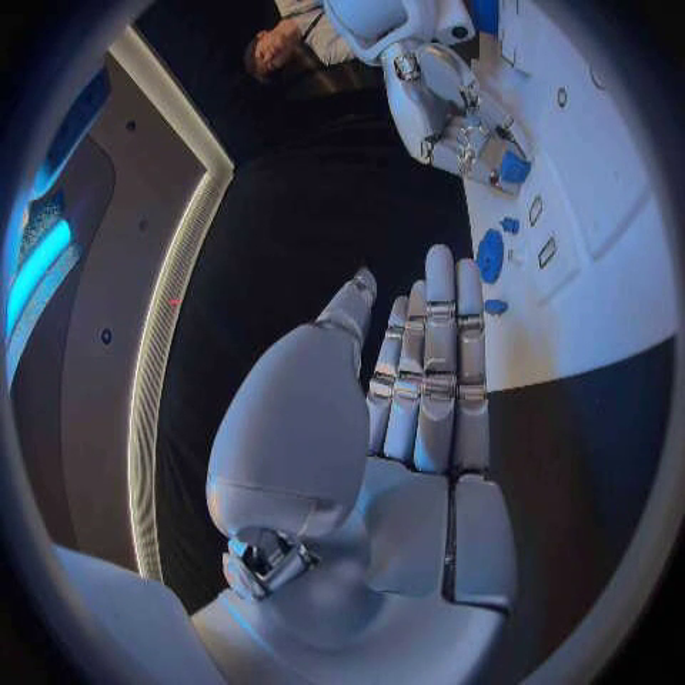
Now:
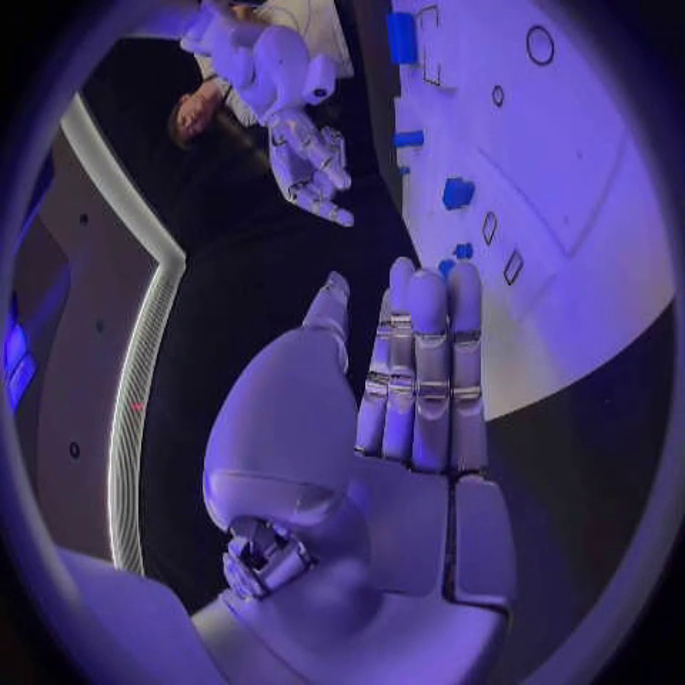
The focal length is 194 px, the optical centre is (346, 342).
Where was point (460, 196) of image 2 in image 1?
[516, 172]
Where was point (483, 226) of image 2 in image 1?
[530, 207]
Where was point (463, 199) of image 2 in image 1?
[518, 175]
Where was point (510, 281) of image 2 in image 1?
[542, 265]
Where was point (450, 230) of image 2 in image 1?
[502, 201]
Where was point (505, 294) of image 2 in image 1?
[536, 276]
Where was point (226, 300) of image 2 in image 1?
[272, 213]
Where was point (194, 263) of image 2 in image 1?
[242, 173]
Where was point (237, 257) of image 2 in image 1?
[288, 174]
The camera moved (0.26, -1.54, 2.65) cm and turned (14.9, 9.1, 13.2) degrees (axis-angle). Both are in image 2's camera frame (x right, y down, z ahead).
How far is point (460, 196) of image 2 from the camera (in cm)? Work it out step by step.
Same point in image 1: (516, 172)
Lens distortion: too large to triangulate
Depth by eye ≈ 14.2 cm
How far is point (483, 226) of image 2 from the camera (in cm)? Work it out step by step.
Same point in image 1: (530, 207)
Lens distortion: too large to triangulate
Depth by eye ≈ 13.9 cm
